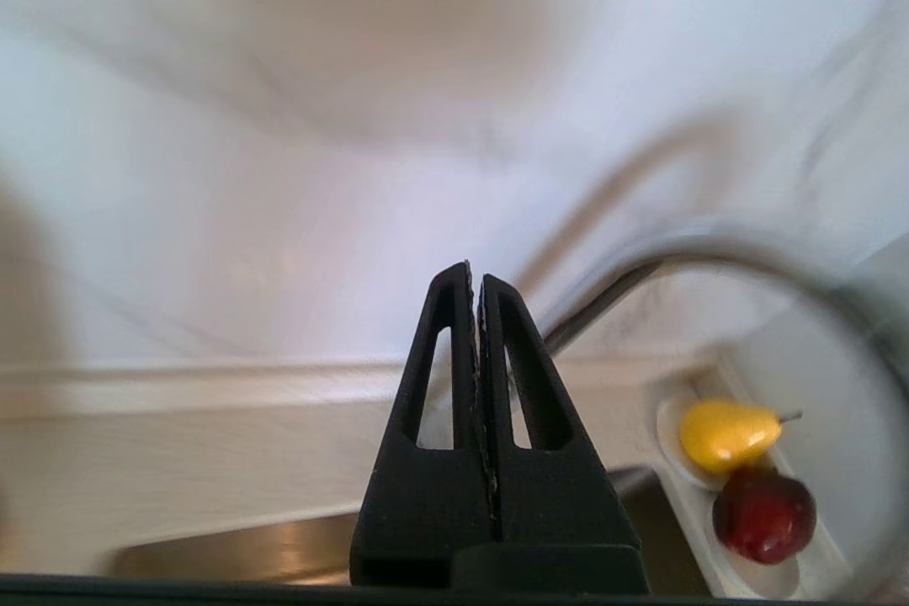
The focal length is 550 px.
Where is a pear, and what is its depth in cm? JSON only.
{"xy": [728, 435], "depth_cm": 54.8}
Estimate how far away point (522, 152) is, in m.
0.291
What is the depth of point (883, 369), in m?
0.503
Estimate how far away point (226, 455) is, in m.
0.409
